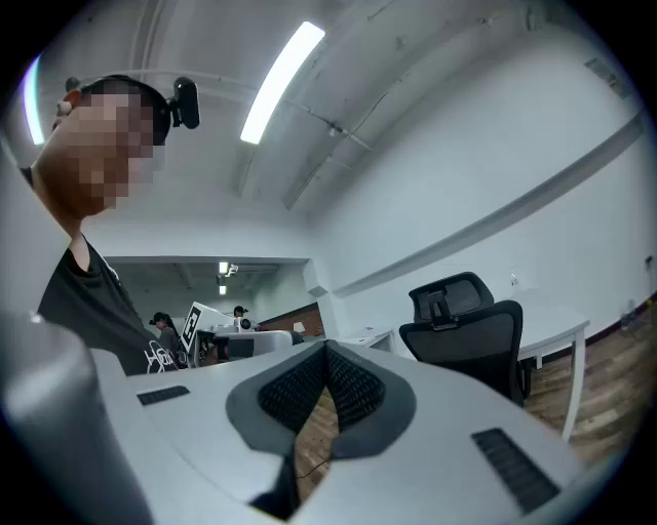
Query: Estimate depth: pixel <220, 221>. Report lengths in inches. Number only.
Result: 78.4
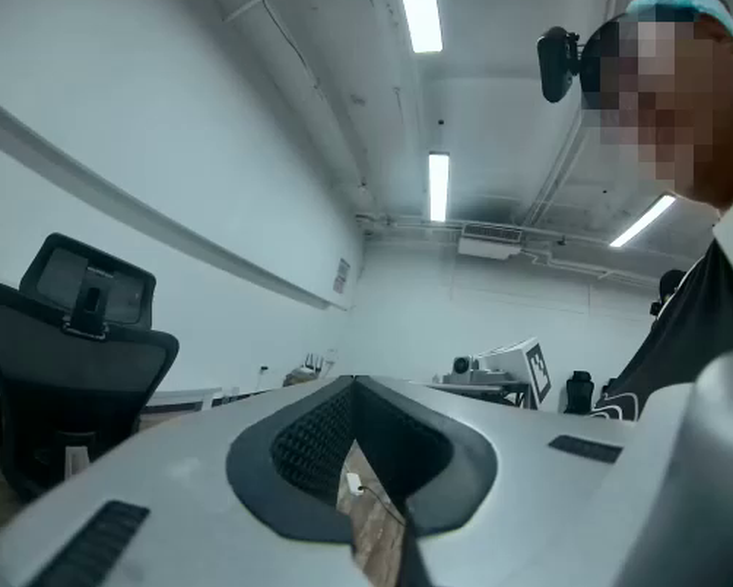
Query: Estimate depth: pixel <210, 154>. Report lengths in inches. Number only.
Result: 47.4
